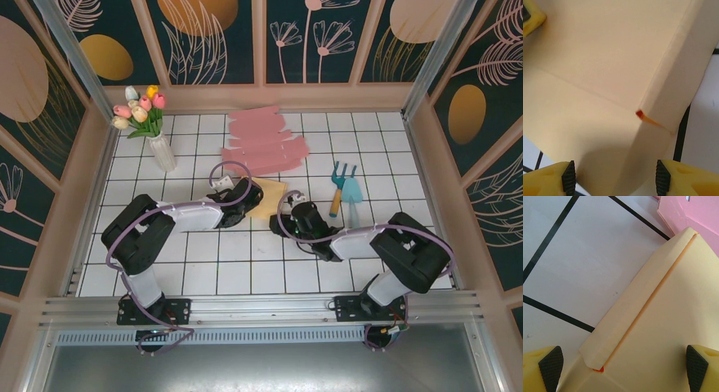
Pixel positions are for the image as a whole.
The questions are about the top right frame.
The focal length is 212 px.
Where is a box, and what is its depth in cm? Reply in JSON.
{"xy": [616, 33], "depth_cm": 10.5}
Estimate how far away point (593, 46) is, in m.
0.111
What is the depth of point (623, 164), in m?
0.085
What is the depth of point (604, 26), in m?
0.111
